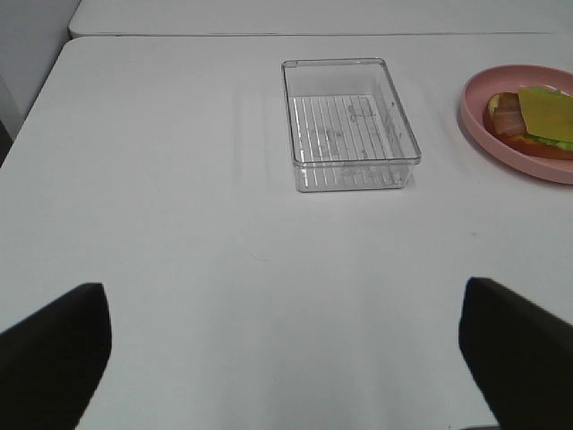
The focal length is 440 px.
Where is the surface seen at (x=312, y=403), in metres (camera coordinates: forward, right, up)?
(0.336, 0.021, -0.157)

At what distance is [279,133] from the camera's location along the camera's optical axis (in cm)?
54.5

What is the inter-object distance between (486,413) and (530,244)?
182mm

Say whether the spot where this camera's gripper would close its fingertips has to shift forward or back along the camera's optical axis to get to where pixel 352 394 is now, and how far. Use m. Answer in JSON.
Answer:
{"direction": "forward", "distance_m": 0.220}

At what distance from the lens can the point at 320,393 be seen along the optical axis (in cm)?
34.1

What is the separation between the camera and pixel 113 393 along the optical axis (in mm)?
339

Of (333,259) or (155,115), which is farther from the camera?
(155,115)

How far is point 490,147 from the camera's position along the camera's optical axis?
51.4 centimetres

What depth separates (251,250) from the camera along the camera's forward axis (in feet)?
1.406

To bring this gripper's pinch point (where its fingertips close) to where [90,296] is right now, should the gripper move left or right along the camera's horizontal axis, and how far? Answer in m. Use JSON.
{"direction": "left", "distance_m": 0.047}

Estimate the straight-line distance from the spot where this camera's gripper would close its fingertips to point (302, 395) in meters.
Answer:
0.251

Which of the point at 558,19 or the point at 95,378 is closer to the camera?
the point at 95,378

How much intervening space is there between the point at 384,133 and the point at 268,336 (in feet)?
0.978

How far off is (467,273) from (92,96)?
0.498 metres

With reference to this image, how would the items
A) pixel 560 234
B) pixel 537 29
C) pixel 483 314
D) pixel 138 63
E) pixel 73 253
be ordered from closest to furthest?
pixel 483 314
pixel 73 253
pixel 560 234
pixel 138 63
pixel 537 29

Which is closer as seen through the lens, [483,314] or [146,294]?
[483,314]

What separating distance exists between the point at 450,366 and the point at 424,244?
12.1 centimetres

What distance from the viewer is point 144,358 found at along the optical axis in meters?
0.357

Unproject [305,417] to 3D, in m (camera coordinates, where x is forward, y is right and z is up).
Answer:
(0.330, 0.015, -0.164)

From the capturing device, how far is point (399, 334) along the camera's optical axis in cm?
37.5

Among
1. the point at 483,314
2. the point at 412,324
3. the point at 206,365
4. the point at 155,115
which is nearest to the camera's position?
the point at 483,314

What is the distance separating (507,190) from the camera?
0.489m

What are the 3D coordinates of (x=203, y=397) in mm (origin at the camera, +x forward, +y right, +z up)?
(338, -62, -153)

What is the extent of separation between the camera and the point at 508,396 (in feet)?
0.329

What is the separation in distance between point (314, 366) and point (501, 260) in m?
0.212

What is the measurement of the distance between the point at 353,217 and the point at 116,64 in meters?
0.414

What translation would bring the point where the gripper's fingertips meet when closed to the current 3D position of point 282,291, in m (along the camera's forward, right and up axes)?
(0.279, -0.002, -0.055)
